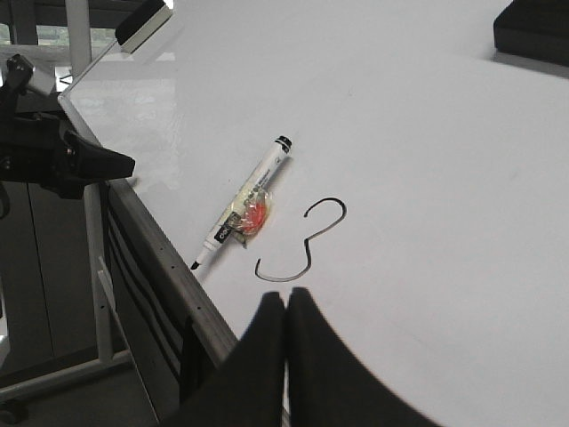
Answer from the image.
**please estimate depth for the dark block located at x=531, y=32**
Looks like 303 millimeters.

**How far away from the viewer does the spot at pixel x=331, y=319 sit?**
It's 287 millimeters away.

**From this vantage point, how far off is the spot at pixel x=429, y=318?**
Looks like 254 millimeters.

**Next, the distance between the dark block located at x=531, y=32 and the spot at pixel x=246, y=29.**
Approximately 379 millimeters.

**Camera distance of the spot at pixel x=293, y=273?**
324 millimeters, roughly.

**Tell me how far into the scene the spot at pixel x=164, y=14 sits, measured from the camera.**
Somewhere near 771 millimeters.

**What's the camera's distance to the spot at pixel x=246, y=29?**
It's 587 millimeters away.

